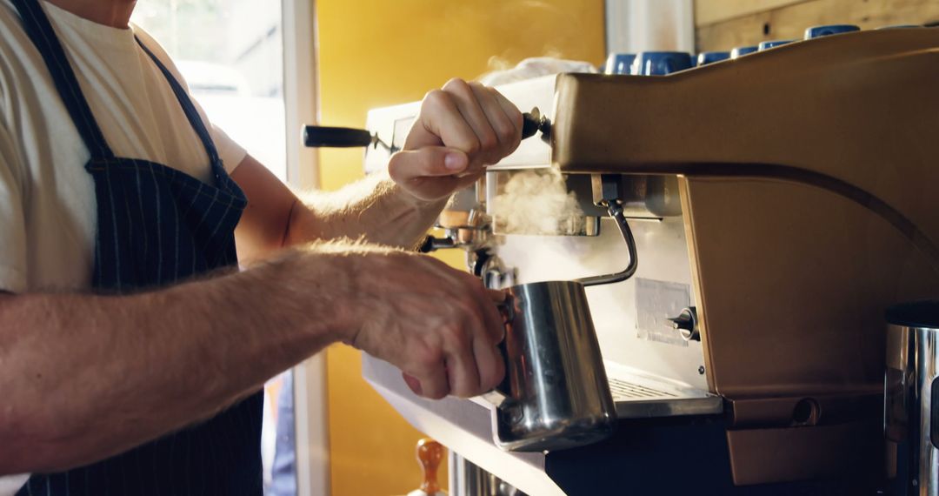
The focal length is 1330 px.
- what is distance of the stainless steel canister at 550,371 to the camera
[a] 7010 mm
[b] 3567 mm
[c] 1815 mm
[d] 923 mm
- [d]
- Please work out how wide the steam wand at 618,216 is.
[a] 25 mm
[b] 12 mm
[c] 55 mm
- [b]
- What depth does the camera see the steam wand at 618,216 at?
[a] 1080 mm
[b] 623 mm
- [a]
